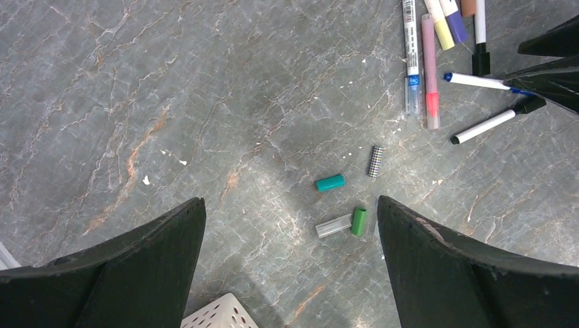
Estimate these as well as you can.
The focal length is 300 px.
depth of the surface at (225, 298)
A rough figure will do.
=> around 34 cm
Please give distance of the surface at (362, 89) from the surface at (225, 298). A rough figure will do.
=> around 28 cm
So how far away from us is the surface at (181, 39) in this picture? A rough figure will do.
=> around 31 cm
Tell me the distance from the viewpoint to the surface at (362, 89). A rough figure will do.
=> around 32 cm
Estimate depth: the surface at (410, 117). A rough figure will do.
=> around 33 cm
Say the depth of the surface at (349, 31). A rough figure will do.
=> around 31 cm
